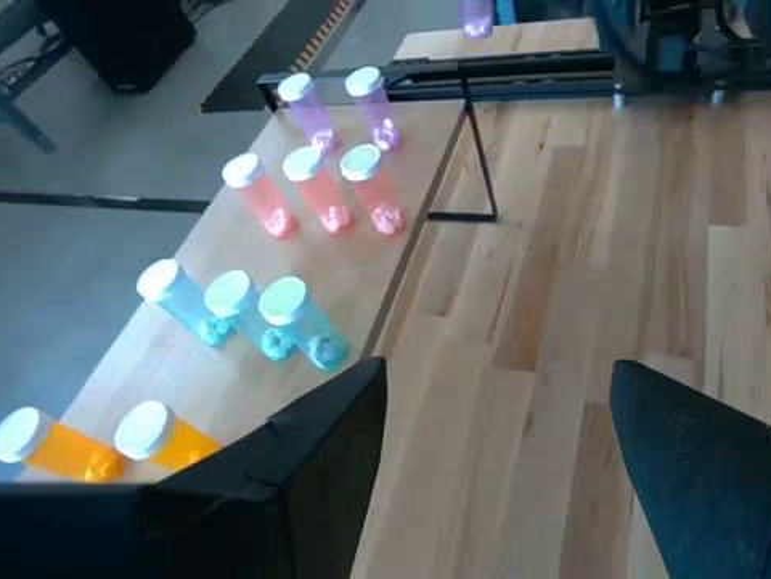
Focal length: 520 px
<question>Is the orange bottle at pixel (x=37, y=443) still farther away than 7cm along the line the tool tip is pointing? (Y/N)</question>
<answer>Y</answer>
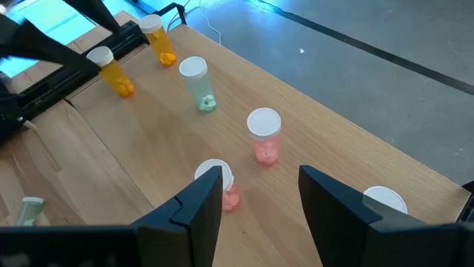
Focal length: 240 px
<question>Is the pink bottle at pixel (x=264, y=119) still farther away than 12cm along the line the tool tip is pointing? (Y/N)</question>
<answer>N</answer>
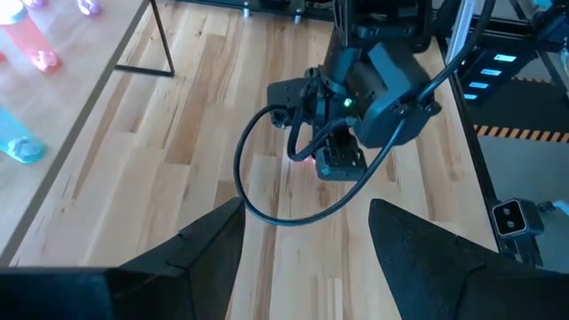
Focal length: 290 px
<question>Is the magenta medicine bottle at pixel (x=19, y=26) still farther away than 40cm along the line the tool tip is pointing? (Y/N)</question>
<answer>N</answer>
